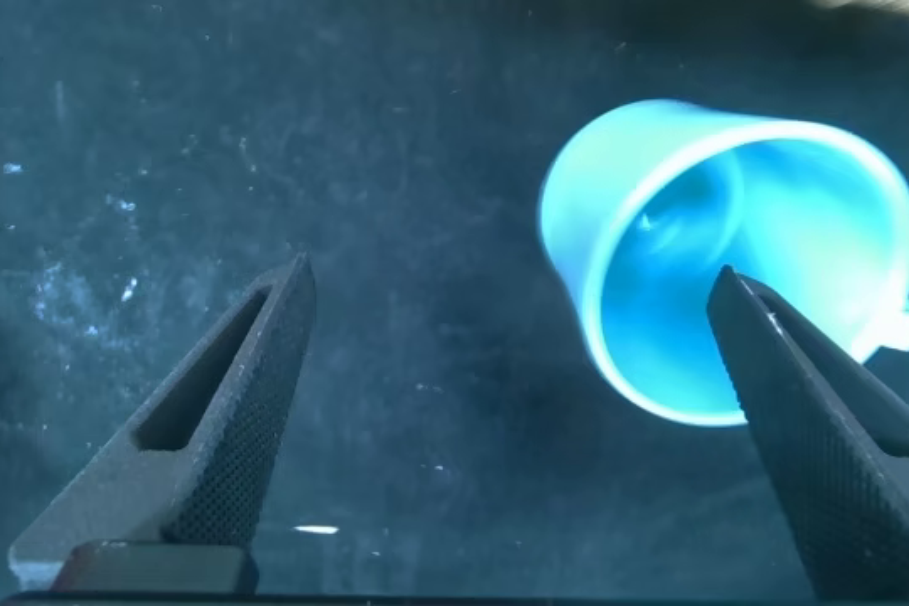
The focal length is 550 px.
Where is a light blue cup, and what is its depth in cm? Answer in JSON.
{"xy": [689, 191], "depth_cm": 19.1}
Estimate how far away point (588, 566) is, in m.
0.310
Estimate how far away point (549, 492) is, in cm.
28.3
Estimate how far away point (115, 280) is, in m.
0.217
